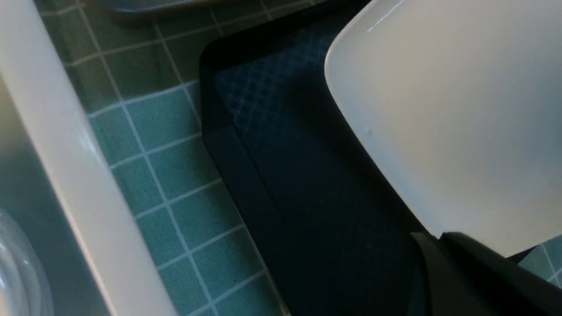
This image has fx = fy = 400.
the spot at (107, 219) observed depth: 0.141 m
the plate at (439, 109) z distance from camera: 0.288 m
farther of the spot at (257, 130) and the spot at (22, 271): The spot at (257, 130)
far object the spot at (71, 288) vs the spot at (500, 236): The spot at (500, 236)
